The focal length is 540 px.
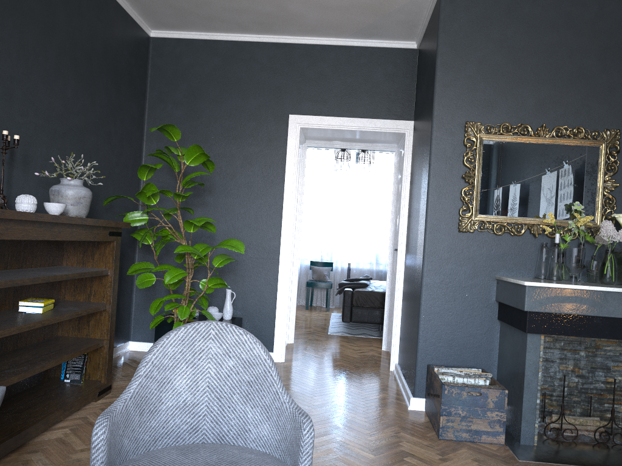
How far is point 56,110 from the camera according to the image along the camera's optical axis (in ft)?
11.6

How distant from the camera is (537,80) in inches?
147

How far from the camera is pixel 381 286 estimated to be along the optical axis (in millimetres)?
7104

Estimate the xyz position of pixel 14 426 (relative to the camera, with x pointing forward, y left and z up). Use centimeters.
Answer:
(271, 149, -93)

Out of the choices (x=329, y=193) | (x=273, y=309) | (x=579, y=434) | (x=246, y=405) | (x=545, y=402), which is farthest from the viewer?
(x=329, y=193)

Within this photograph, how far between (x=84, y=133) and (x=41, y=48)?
73 cm

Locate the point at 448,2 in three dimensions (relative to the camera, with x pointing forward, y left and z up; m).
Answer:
(3.78, -0.96, 1.68)

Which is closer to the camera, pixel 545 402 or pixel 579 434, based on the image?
pixel 579 434

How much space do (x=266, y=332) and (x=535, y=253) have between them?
2.45 m

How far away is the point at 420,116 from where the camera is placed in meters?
4.43

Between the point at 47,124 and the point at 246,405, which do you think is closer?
the point at 246,405

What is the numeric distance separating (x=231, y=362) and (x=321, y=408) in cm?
194

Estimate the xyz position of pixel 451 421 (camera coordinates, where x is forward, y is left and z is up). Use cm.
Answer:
(318, -83, -106)

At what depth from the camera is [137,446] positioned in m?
1.71

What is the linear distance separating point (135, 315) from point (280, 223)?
1620 mm

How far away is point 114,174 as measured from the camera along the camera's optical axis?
4487 millimetres

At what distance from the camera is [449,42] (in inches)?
149

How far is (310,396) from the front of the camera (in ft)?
12.8

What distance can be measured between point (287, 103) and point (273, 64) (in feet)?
1.28

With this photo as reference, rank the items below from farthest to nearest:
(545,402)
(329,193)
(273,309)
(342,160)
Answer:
1. (329,193)
2. (342,160)
3. (273,309)
4. (545,402)

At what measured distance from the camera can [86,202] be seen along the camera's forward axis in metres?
3.27

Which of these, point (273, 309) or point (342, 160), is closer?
point (273, 309)

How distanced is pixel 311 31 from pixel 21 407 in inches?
146
